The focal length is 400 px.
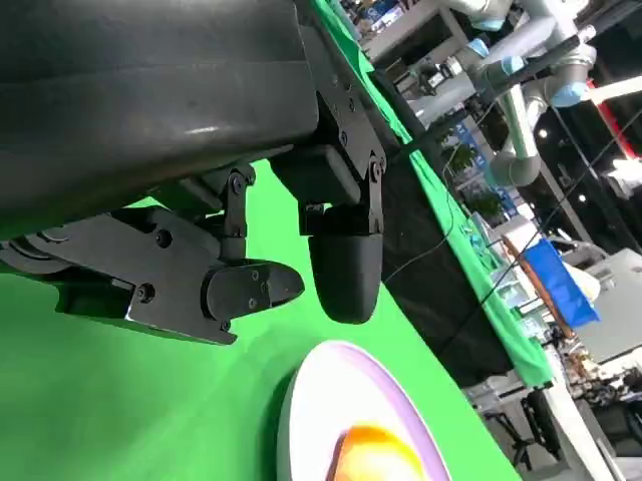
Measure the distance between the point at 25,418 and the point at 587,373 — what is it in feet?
20.378

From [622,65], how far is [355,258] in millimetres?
5833

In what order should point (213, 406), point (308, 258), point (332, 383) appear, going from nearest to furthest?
1. point (213, 406)
2. point (332, 383)
3. point (308, 258)

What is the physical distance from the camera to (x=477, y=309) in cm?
95.9

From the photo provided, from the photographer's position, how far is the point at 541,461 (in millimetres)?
2910

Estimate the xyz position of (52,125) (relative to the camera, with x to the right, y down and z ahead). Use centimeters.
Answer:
(-3.6, -1.5, 5.1)

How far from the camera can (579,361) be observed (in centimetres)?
515.2

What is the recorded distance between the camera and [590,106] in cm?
511.0

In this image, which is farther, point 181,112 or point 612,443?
point 612,443

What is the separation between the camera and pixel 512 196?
525.8 centimetres

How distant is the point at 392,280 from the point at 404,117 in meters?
0.501

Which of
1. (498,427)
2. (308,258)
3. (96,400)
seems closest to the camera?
(96,400)

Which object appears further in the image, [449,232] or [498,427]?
[498,427]

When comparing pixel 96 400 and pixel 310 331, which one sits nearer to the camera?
pixel 96 400

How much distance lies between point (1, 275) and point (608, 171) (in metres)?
6.516

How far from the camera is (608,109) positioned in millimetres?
5041

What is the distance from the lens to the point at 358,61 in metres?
0.966

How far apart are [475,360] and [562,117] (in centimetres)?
543.0

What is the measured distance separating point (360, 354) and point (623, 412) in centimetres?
377.9

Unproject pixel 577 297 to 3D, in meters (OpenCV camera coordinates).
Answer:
(0.629, 0.139, 0.982)

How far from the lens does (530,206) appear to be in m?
5.509

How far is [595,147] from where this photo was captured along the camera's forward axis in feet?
17.126

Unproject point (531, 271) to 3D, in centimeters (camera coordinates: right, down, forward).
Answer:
(54.2, 7.7, 104.1)
